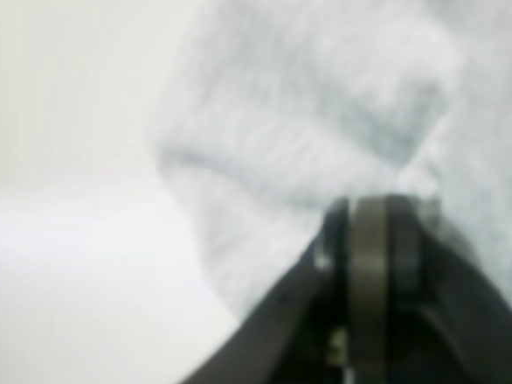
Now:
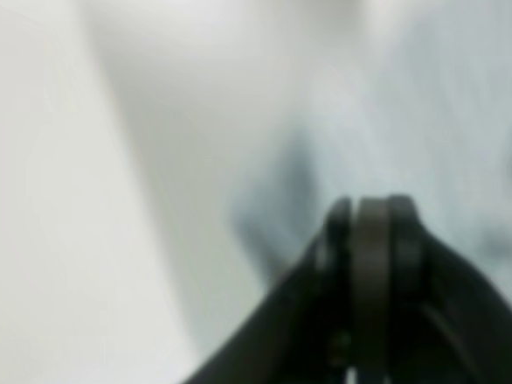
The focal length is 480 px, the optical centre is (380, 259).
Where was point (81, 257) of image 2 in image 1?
out of view
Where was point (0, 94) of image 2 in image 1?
out of view
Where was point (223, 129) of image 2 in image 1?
out of view
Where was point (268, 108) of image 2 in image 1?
out of view
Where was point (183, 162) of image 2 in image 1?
out of view
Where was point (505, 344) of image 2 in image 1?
on the gripper
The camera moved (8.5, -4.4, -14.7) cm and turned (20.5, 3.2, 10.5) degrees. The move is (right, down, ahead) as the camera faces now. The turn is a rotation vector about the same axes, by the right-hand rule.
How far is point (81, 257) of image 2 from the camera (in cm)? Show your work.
In image 1: out of view, so can't triangulate
Depth: about 27.2 cm
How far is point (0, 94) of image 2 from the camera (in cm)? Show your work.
In image 1: out of view, so can't triangulate
Depth: about 31.8 cm
